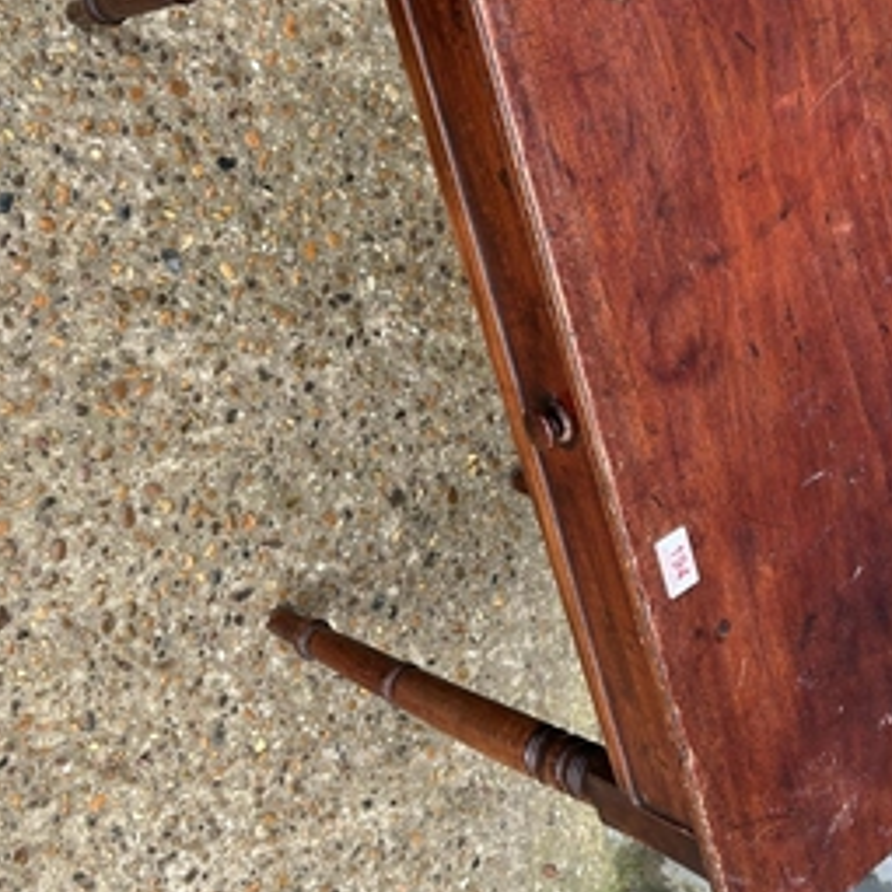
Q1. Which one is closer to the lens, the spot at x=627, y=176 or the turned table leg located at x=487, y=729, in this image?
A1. That would be the spot at x=627, y=176.

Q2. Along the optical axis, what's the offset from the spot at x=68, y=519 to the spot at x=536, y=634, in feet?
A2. 1.8 ft more distance.

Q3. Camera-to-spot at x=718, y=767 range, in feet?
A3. Depth: 4.8 ft.

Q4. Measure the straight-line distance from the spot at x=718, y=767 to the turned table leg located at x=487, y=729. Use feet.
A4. Just about 1.1 ft.

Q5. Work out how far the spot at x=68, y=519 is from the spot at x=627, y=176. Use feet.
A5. I'd say 2.8 ft.

